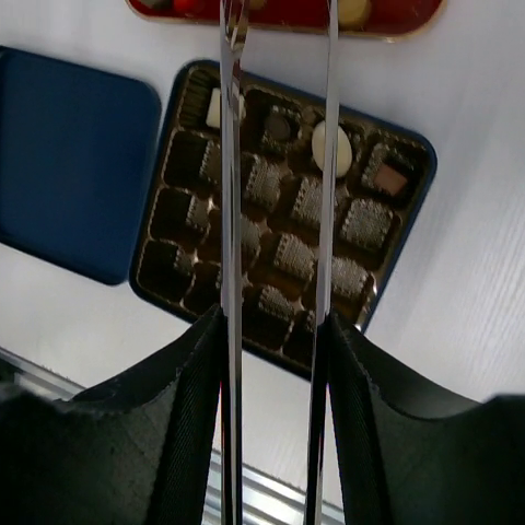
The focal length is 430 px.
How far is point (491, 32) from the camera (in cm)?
27.5
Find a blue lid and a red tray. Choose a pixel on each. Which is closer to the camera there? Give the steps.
Blue lid: at (68, 130), depth ≈ 38.8 cm
Red tray: at (394, 19), depth ≈ 28.8 cm
Compare the depths: 28.8 < 38.8
Closer: red tray
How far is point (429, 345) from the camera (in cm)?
33.2
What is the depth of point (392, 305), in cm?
33.4
